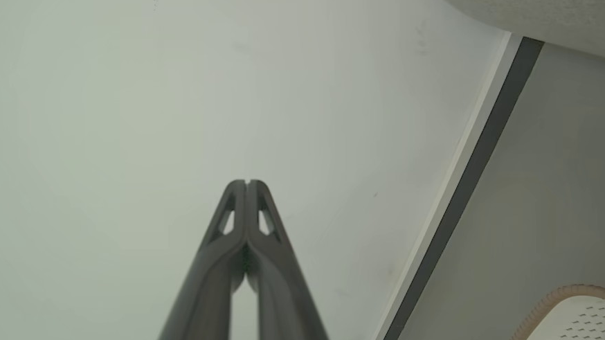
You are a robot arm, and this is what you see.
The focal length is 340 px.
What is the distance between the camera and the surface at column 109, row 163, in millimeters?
Approximately 552mm
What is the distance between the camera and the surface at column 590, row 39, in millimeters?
Approximately 247mm
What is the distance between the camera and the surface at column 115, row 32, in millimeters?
Approximately 458mm
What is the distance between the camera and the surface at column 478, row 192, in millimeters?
Approximately 713mm
